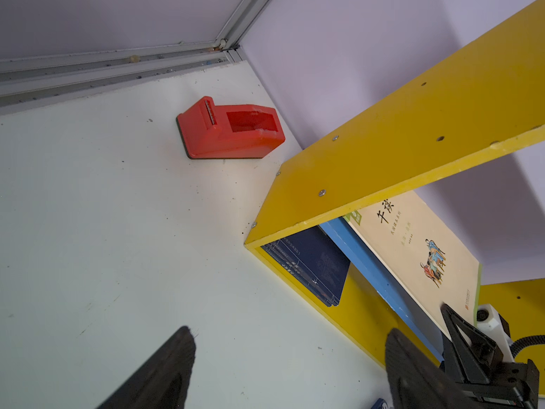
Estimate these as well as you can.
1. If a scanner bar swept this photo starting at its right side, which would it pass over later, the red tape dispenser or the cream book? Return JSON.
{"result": "the red tape dispenser"}
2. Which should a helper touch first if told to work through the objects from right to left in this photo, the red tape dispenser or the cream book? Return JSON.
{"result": "the cream book"}
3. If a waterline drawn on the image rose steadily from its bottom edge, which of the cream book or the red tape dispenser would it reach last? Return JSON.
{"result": "the red tape dispenser"}
